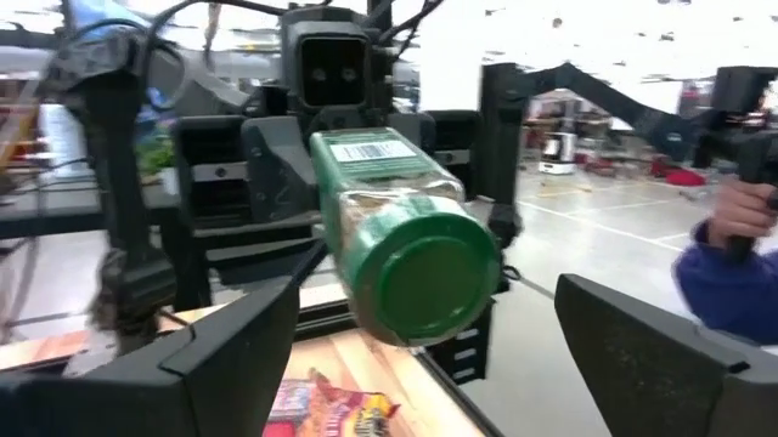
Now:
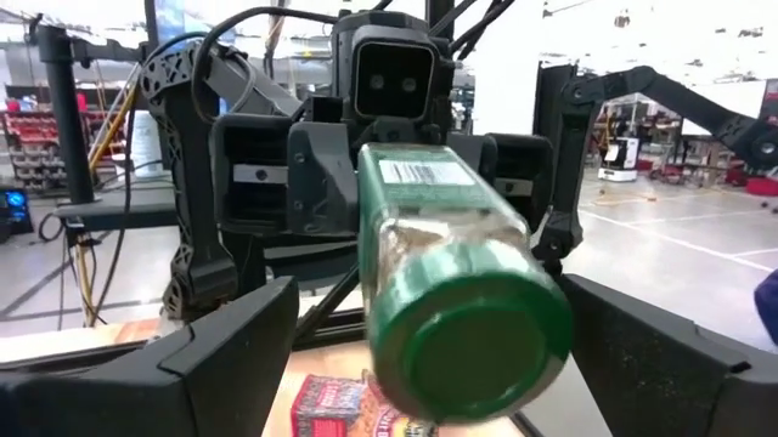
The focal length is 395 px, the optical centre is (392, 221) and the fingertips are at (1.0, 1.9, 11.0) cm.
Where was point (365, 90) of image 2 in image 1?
[309, 83]
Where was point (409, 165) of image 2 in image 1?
[357, 146]
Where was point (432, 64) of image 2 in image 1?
[365, 53]
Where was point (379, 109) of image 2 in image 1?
[325, 100]
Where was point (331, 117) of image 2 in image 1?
[279, 109]
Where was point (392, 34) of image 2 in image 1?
[326, 29]
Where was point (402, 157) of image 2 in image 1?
[350, 140]
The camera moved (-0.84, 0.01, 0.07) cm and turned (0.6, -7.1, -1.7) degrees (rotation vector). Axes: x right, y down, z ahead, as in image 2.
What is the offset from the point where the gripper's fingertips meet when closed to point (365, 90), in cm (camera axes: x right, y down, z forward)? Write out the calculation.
In image 1: (309, 83)
Lens distortion: small
With the camera's turn undone = (309, 83) rotated by (-0.6, 7.1, 1.7) degrees = (363, 88)
Disparity in x = 363 - 365 = -2 px, too small to triangulate
Depth by eye: about 22.1 cm
Right of the camera = (x - centre x) * depth / focal length = (365 - 392) * 22.1 / 395 = -1.5 cm
Down from the camera = (y - centre y) * depth / focal length = (90 - 221) * 22.1 / 395 = -7.3 cm
From the fingertips = (right, down, depth) - fingertips = (-1.5, -7.3, 22.1) - (1.0, 1.9, 11.0) = (-2.5, -9.2, 11.1) cm
Between the fingers? no
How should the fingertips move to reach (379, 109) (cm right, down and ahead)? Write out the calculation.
In image 1: (325, 100)
Lens distortion: small
With the camera's turn undone = (325, 100) rotated by (-0.6, 7.1, 1.7) degrees = (378, 105)
Disparity in y = 105 - 109 = -4 px, too small to triangulate
Depth by eye: about 22.9 cm
Right of the camera = (x - centre x) * depth / focal length = (379 - 392) * 22.9 / 395 = -0.8 cm
Down from the camera = (y - centre y) * depth / focal length = (109 - 221) * 22.9 / 395 = -6.5 cm
From the fingertips = (right, down, depth) - fingertips = (-0.8, -6.5, 22.9) - (1.0, 1.9, 11.0) = (-1.8, -8.4, 11.9) cm
Between the fingers? no
